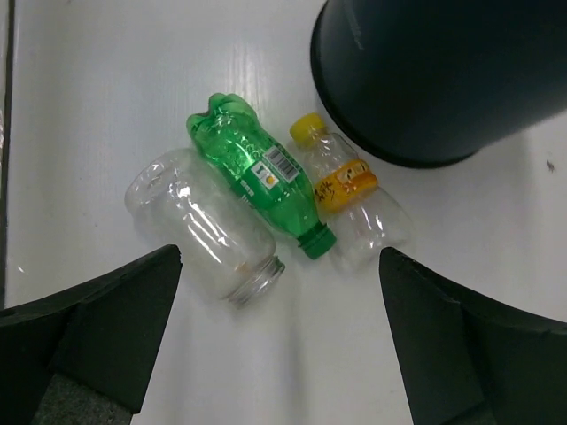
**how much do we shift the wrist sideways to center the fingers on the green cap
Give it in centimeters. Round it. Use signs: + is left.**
-3

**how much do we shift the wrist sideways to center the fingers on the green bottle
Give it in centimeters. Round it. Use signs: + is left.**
2

